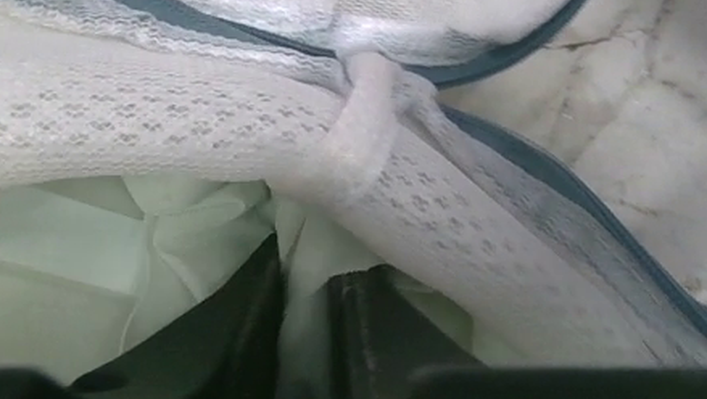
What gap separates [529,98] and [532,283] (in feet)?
0.29

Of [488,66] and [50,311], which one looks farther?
[488,66]

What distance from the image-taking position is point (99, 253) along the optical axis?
0.14m

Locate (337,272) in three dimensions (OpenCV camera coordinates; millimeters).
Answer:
(-3, 12, 122)

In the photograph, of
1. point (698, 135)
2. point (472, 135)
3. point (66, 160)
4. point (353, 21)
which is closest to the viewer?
point (66, 160)

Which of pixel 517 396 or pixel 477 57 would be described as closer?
pixel 517 396

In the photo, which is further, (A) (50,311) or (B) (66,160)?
(A) (50,311)

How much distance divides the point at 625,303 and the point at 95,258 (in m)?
0.10

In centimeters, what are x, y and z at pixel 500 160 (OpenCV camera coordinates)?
(2.5, -0.7, 12.1)

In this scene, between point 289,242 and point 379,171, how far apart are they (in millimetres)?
32

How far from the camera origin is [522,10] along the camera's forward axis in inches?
6.37

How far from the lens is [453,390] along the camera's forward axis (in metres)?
0.03

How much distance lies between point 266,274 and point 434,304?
0.092 feet

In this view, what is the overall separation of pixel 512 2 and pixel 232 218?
0.270ft

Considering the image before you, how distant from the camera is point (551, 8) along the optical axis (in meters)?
0.17

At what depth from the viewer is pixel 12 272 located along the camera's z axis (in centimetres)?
13.3

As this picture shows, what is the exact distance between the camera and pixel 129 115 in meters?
0.10

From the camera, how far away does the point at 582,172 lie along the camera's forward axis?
187 millimetres

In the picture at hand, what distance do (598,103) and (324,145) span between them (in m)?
0.11

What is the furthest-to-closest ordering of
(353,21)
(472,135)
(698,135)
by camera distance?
(698,135) → (353,21) → (472,135)

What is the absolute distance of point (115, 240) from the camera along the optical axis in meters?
0.14

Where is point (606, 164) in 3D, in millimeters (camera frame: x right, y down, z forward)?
(68, -10, 188)

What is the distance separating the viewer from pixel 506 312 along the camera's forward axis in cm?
10.8
